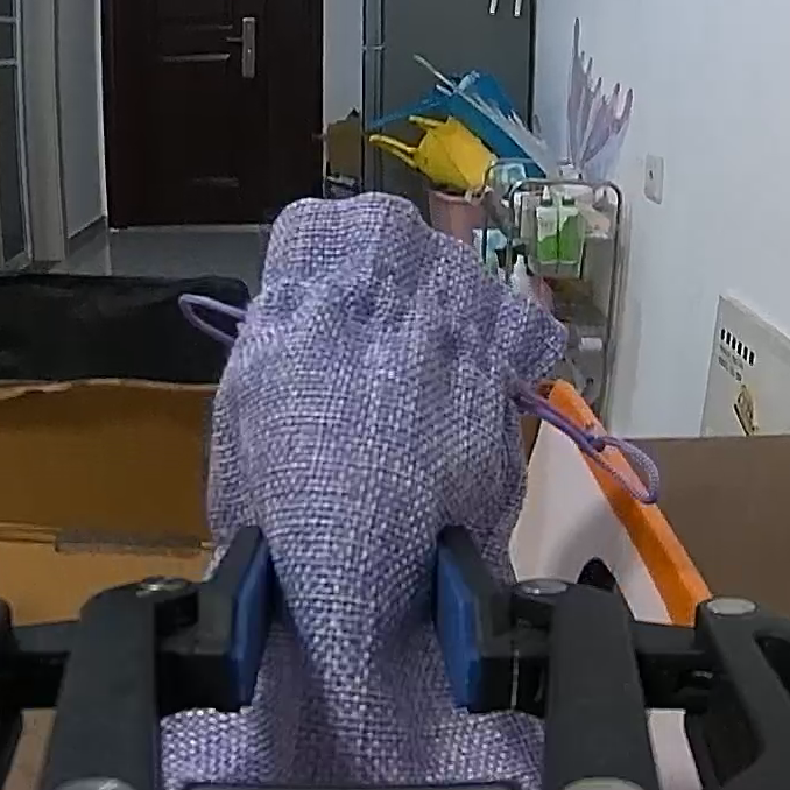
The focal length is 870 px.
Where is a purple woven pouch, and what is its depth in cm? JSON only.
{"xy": [366, 420], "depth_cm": 15.2}
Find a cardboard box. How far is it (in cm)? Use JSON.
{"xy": [43, 499], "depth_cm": 32.0}
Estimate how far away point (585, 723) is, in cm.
7.4
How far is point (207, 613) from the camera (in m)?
0.109
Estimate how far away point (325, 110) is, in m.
4.429
